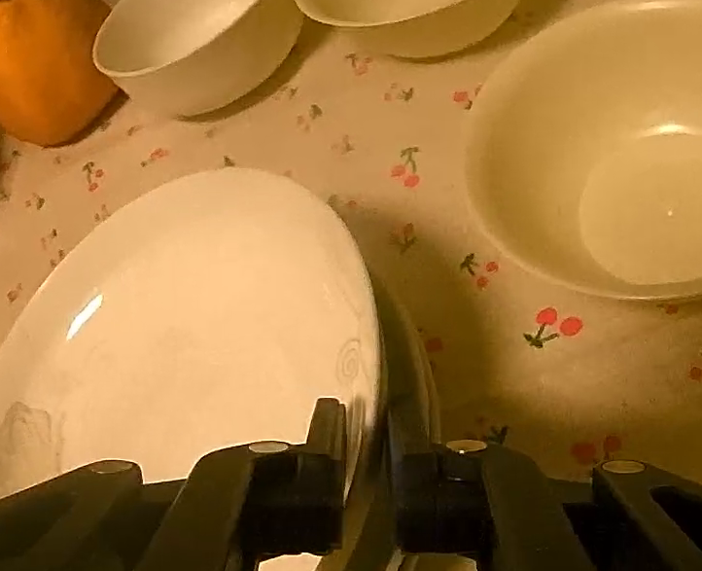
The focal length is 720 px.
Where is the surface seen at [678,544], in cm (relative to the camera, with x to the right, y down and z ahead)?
(3.5, 2.8, 6.9)

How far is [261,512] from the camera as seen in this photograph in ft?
0.308

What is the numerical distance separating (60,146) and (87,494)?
0.356 metres

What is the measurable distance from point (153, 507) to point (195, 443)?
9.9cm

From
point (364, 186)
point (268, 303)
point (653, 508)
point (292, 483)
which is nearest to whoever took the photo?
point (653, 508)

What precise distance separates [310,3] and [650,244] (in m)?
0.176

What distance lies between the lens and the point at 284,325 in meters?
0.184

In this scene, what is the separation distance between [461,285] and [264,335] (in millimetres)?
76

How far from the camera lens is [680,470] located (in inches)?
6.83

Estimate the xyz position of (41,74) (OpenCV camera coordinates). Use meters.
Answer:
(-0.165, -0.110, 0.350)

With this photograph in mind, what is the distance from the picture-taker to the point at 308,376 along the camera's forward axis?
173 mm

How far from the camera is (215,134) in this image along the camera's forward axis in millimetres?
337

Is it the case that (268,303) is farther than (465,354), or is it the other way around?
(465,354)

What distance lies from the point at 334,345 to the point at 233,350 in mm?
37

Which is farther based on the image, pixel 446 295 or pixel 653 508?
pixel 446 295

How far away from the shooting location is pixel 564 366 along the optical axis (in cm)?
20.5

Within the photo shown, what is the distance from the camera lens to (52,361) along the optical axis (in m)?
0.221

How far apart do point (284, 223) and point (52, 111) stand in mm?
238

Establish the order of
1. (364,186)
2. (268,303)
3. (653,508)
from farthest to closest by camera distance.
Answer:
(364,186) > (268,303) > (653,508)

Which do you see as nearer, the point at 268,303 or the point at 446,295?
the point at 268,303

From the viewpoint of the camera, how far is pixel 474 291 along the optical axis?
23.1cm

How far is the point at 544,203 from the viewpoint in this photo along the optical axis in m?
0.221

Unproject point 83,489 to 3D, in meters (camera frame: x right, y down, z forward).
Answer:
(-0.034, 0.026, 0.086)
